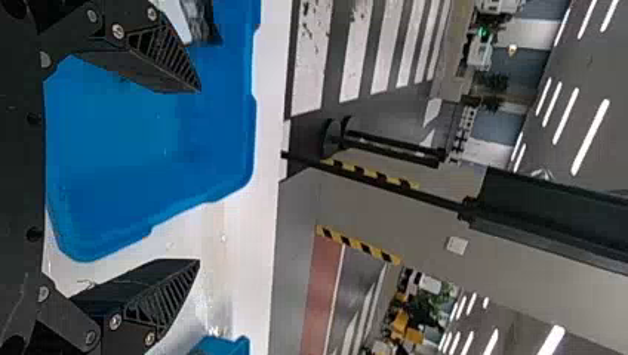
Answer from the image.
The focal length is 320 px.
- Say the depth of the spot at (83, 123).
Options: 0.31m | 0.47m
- 0.31m
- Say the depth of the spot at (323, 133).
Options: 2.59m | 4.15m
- 2.59m
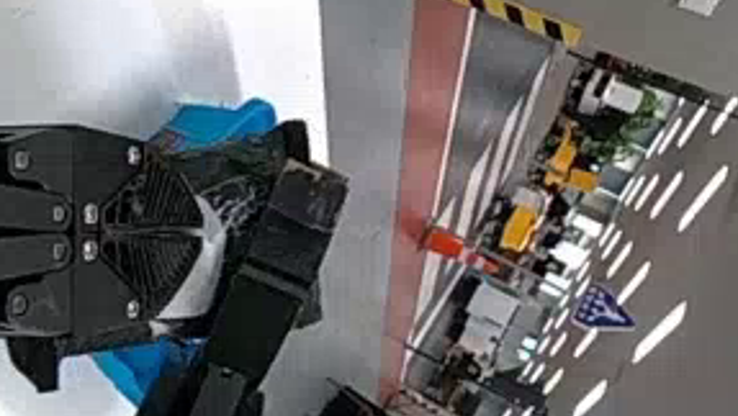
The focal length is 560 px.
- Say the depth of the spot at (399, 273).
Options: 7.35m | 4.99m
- 4.99m
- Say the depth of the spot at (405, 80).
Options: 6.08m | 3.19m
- 3.19m
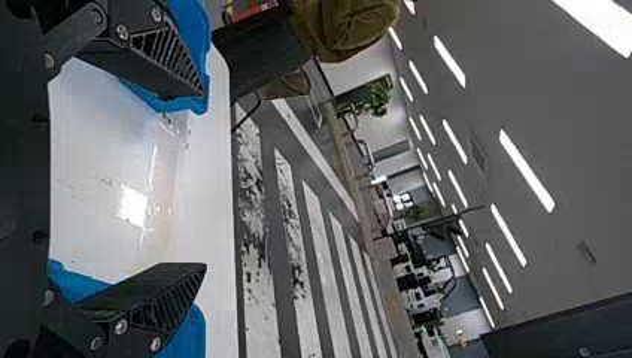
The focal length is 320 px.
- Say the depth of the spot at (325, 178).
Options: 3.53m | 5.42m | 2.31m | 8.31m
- 5.42m
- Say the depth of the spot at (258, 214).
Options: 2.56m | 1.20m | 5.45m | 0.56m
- 2.56m
